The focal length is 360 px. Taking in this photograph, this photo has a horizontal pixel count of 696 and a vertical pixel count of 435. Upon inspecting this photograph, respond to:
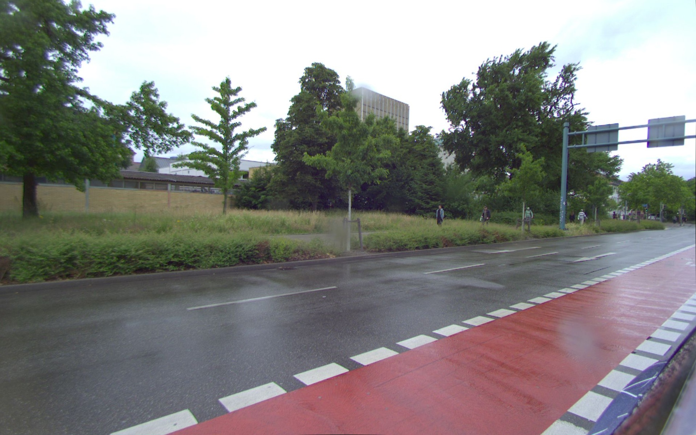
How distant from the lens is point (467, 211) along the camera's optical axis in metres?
32.0

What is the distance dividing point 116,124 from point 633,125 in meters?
30.1

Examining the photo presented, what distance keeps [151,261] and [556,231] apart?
23428 mm

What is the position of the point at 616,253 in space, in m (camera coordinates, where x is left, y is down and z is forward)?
(-10.72, 1.52, 14.14)

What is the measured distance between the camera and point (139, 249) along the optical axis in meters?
8.21

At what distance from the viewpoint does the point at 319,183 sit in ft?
79.5

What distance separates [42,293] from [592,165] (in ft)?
181

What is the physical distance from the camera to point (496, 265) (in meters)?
10.8

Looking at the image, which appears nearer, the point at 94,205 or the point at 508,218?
the point at 94,205

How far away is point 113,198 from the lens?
25463 millimetres

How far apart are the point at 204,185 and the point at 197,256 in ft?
74.9

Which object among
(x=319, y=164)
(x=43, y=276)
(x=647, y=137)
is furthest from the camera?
(x=647, y=137)

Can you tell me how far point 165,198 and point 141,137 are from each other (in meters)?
11.9

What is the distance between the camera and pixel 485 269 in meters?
9.96

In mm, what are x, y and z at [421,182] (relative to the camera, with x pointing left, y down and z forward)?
(-7250, -2764, 33479)

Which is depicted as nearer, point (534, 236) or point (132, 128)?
point (132, 128)

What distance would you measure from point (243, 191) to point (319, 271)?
2339 centimetres

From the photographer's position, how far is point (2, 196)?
21.4 metres

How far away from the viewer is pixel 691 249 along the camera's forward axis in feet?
52.4

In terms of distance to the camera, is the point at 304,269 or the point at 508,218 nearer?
the point at 304,269

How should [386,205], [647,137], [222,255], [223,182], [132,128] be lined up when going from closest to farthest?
[222,255], [132,128], [223,182], [647,137], [386,205]

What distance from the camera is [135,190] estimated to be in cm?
2639

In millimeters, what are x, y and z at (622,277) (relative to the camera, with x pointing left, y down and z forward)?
(-6976, 1528, 8983)
